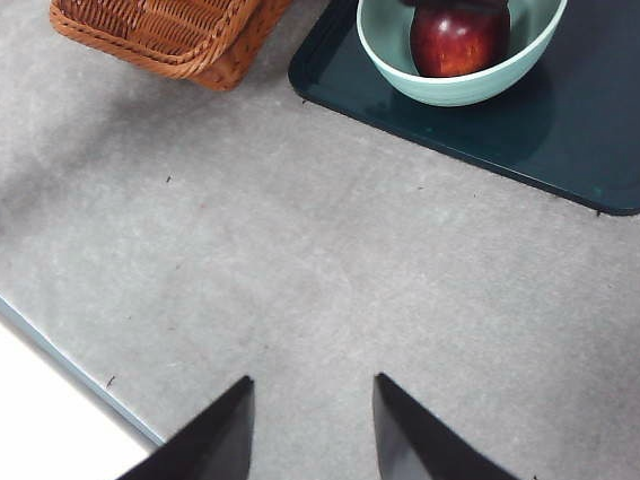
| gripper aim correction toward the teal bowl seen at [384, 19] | 0.048 metres right, 0.104 metres up |
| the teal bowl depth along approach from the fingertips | 0.271 metres |
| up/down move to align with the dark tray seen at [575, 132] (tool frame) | 0.038 metres up |
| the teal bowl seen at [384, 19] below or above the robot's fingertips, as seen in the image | above |
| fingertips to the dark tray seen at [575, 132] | 0.268 metres |
